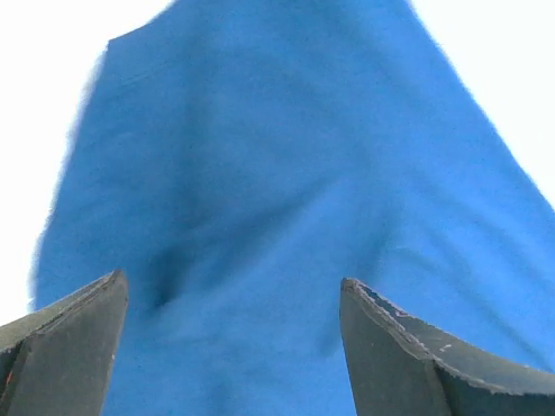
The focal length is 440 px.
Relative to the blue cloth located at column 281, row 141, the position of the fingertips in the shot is lower.
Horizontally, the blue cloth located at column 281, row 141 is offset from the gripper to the right.
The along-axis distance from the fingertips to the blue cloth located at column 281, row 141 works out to 13.8 cm.
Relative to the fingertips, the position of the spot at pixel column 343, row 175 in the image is higher.
